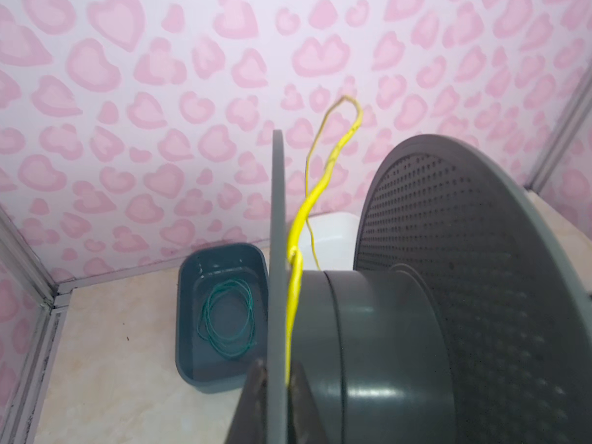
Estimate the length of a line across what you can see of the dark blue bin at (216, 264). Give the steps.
True span ≈ 24.9 cm
Edges: (219, 391), (223, 245)
Apparent span = √((223 - 219)² + (391 - 245)²) = 146 px
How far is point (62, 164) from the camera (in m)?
0.56
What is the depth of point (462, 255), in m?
0.10
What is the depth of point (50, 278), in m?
0.70
